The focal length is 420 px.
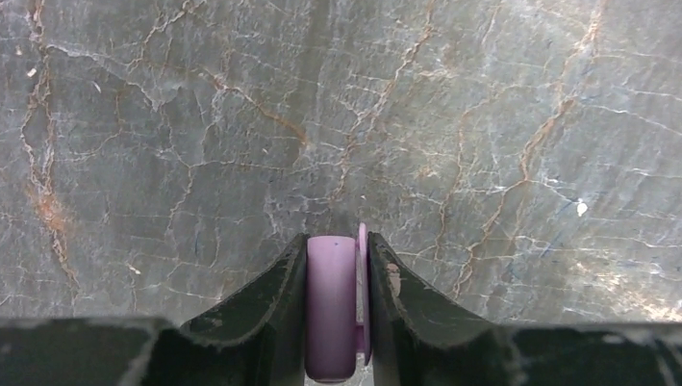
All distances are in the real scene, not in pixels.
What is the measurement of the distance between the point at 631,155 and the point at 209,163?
0.15 meters

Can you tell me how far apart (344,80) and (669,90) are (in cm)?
11.0

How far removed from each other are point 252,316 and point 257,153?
80 millimetres

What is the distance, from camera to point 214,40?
134 millimetres

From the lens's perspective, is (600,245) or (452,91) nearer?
(452,91)

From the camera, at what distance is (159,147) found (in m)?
0.15

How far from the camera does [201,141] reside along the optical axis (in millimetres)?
147

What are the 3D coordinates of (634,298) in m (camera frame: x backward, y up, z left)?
(-0.168, -0.043, -0.120)

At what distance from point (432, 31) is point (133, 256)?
0.456 ft

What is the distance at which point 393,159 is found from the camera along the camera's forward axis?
14.8 centimetres

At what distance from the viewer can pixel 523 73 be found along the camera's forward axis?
0.14 metres

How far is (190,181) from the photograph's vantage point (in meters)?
0.15

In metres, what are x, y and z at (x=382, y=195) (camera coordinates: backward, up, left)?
(-0.153, -0.001, -0.015)

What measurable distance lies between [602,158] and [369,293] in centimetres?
9.7

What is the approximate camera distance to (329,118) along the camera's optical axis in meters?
0.14

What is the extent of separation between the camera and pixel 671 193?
0.15 m

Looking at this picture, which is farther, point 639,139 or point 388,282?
point 639,139

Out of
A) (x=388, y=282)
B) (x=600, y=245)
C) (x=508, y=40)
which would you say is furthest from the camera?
(x=600, y=245)

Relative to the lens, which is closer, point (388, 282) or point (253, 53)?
point (388, 282)

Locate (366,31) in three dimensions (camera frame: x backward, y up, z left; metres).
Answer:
(-0.133, 0.052, -0.008)

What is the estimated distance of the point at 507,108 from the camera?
141mm

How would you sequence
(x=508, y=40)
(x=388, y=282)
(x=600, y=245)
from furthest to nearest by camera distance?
(x=600, y=245)
(x=508, y=40)
(x=388, y=282)

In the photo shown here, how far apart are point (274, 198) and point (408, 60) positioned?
68 mm
